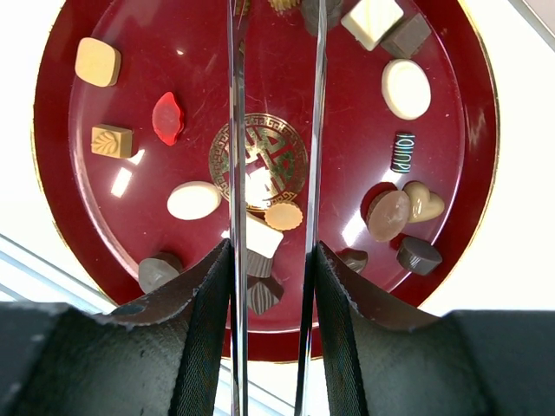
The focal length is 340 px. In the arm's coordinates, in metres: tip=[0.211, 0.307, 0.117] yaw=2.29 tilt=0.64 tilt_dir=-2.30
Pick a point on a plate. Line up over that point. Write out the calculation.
Plate: at (107, 201)
Going straight down, the gripper lands at: (285, 205)
Offset right in the picture ≈ -0.137 m
Offset up in the picture ≈ -0.004 m
Picture right, in the arm's axes = (cos(yaw), sin(yaw)) = (cos(2.29), sin(2.29)) = (-0.659, 0.752)
Picture up, in the arm's axes = (-sin(yaw), cos(yaw)) = (-0.752, -0.659)
Move = offset right × picture right + offset up × picture up = -0.137 × (-0.659, 0.752) + (-0.004) × (-0.752, -0.659) = (0.093, -0.100) m
New position = tip + move = (0.211, 0.307) + (0.093, -0.100) = (0.304, 0.207) m
Length of the move = √(0.093² + (-0.100)²) = 0.137 m
Lined up to begin with (within 0.02 m)? 0.137 ≥ 0.02, so no
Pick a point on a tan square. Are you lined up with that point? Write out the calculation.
Tan square: at (113, 142)
Going straight down, the gripper lands at: (285, 205)
Offset right in the picture ≈ -0.117 m
Offset up in the picture ≈ 0.041 m
Picture right, in the arm's axes = (cos(yaw), sin(yaw)) = (cos(2.29), sin(2.29)) = (-0.659, 0.752)
Picture up, in the arm's axes = (-sin(yaw), cos(yaw)) = (-0.752, -0.659)
Move = offset right × picture right + offset up × picture up = -0.117 × (-0.659, 0.752) + 0.041 × (-0.752, -0.659) = (0.046, -0.115) m
New position = tip + move = (0.211, 0.307) + (0.046, -0.115) = (0.257, 0.192) m
Length of the move = √(0.046² + (-0.115)²) = 0.124 m
Lined up (within 0.02 m)? 0.124 ≥ 0.02, so no
